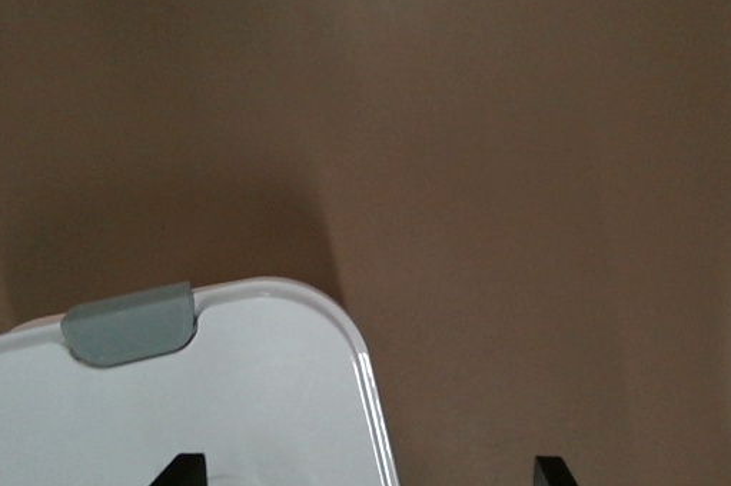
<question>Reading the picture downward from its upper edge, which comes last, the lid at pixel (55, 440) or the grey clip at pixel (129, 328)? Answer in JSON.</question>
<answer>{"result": "the lid"}</answer>
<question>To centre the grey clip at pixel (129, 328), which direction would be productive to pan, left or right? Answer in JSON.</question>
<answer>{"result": "left"}</answer>
